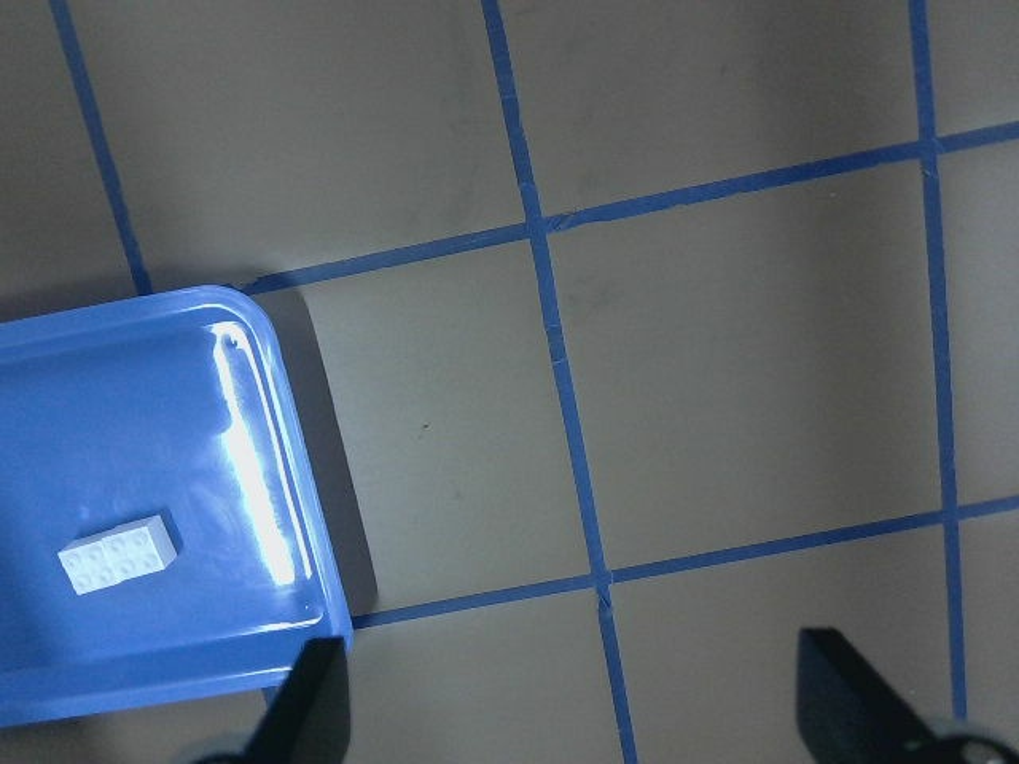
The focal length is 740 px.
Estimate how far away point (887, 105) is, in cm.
43.3
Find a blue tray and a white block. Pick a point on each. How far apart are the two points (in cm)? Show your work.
Blue tray: at (147, 406), depth ≈ 47.7 cm
White block: at (132, 549), depth ≈ 47.9 cm
Gap in the image plane ≈ 9.3 cm
Depth gap = 47.9 - 47.7 = 0.2 cm
Total distance = √(gap in the image plane² + depth gap²) = √(9.3² + 0.2²) = 9.3 cm
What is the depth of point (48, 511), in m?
0.495
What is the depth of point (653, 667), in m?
0.523
